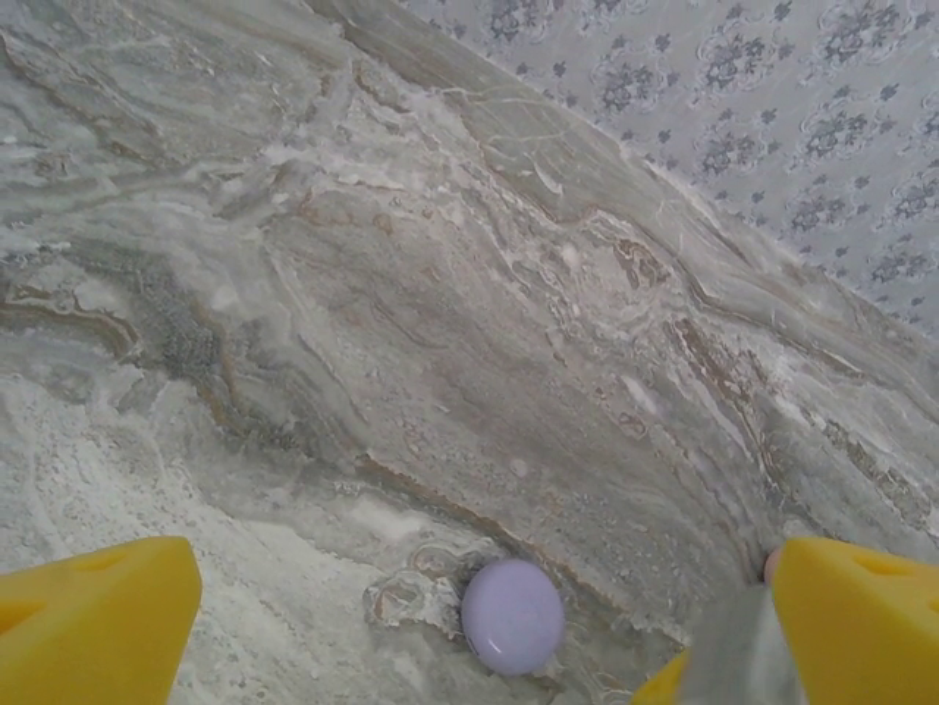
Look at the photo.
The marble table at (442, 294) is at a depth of 35 cm.
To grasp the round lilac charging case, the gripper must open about 5 cm.
